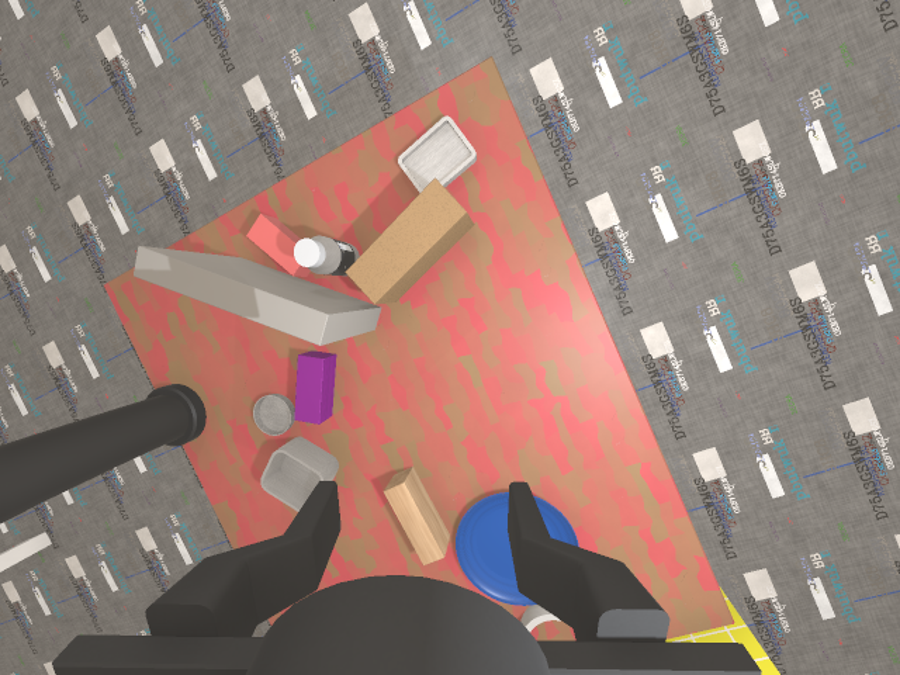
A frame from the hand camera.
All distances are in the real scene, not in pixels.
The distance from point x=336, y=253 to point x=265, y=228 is 11.8 centimetres.
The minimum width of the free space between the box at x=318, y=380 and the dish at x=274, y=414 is 1.9 centimetres.
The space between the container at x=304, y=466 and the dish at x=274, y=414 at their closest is 1.4 centimetres.
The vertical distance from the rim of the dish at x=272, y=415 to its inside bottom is 1.1 centimetres.
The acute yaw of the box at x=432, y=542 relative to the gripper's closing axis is 62 degrees.
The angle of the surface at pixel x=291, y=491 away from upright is 0 degrees.
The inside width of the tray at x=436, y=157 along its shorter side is 5.1 centimetres.
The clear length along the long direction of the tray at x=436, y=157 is 7.0 centimetres.
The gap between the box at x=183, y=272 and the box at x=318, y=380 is 5.0 centimetres.
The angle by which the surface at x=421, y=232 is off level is 0 degrees.
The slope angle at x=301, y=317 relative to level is 0 degrees.
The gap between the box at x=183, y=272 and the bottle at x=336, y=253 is 2.1 centimetres.
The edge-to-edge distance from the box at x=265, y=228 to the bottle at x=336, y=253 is 1.1 centimetres.
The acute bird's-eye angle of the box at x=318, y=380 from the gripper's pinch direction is 83 degrees.
